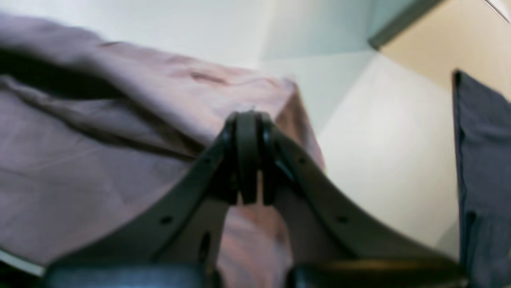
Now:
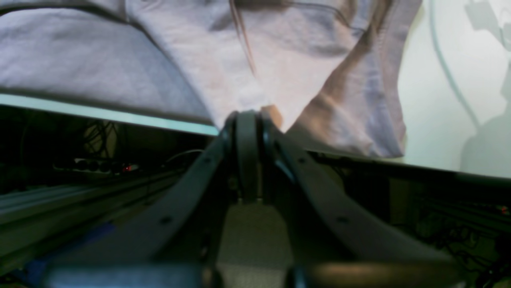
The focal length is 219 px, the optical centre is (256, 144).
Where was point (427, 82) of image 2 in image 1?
hidden
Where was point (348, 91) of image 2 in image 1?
[260, 244]
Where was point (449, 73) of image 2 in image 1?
hidden
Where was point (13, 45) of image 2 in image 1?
out of view
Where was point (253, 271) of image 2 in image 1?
out of view
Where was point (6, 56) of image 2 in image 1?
out of view
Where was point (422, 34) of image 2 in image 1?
hidden
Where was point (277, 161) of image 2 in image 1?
on the gripper
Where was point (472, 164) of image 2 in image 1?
out of view
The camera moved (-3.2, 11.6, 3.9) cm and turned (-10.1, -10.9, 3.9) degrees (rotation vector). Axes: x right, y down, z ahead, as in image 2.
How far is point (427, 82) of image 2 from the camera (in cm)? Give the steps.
Match in image 1: hidden, so can't triangulate
Estimated depth ~ 21.8 cm
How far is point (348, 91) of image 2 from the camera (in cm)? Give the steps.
Match in image 1: (260, 244)
Lens distortion: small
With the camera's turn undone = (260, 244) rotated by (10.1, 10.9, -3.9) degrees = (306, 200)
Parallax in y = 200 - 91 = 109 px
Pixels from centre = 200 - 144 = 56 px
Depth = (focal length * move down - pixels from centre * move ahead) / parallax = (219 * 11.6 - 56 * 3.9) / 109 = (2540.4 - 218.4) / 109 = 2322 / 109 = 21.3 cm
